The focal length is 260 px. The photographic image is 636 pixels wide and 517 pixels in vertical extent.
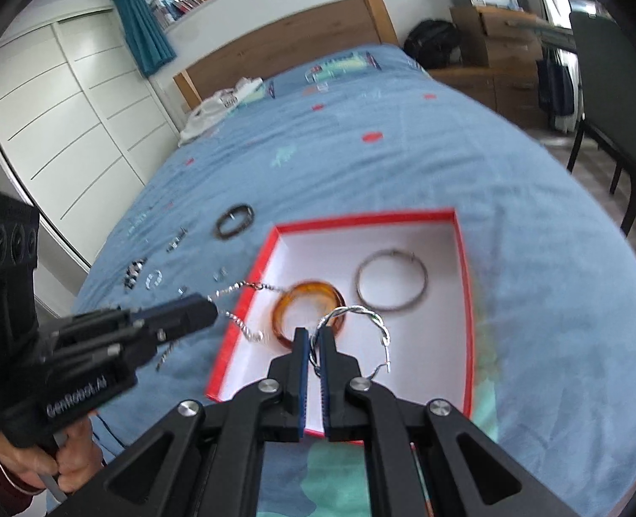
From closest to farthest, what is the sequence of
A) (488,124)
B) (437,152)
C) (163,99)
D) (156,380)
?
(156,380) < (437,152) < (488,124) < (163,99)

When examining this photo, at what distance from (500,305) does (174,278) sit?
17.40 inches

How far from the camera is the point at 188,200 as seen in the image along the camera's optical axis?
585mm

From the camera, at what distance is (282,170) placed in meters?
0.49

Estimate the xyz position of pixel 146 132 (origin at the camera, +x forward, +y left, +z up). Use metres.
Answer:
(1.427, 1.248, 0.939)

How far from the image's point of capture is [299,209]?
1.208 feet

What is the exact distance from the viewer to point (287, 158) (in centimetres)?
52.3

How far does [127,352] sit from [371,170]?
14.82 inches

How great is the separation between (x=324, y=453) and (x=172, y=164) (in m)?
1.28

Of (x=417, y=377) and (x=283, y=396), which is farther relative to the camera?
(x=417, y=377)

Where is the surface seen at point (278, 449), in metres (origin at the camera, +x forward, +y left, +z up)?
(0.170, 0.032, -0.157)

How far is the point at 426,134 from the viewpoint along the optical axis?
39.8 centimetres

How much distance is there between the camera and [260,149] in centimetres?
63.1

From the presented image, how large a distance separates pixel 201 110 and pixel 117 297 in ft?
4.54

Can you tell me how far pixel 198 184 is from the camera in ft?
2.08

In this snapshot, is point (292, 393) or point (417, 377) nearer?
point (292, 393)

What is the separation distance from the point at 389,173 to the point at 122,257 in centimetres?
66.8

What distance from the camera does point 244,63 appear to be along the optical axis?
53.34 inches

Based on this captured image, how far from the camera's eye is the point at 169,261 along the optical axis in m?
0.42

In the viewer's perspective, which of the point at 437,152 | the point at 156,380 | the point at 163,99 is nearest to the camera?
the point at 156,380

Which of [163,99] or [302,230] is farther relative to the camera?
[163,99]

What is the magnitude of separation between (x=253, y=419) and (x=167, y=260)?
1.482ft

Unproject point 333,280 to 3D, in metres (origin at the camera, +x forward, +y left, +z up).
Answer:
(0.267, -0.016, -0.023)
